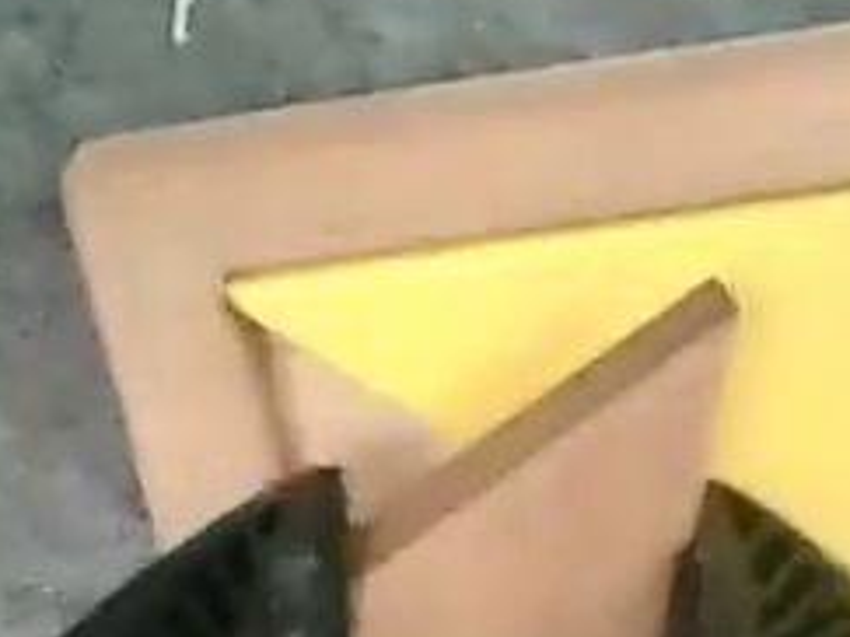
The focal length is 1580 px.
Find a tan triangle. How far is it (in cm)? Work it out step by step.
Position in the image: (522, 561)
Opposite edges: (391, 501), (675, 562)
Size in pixels = √((675 − 391)² + (562 − 501)²) = 290 px
Real size ≈ 2.4 cm
Depth = focal length × real size / size in pixels = 1580 × 2.4 / 290 = 13.1 cm
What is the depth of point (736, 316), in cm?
12.4
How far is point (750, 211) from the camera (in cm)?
12.6
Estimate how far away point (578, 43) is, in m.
0.129
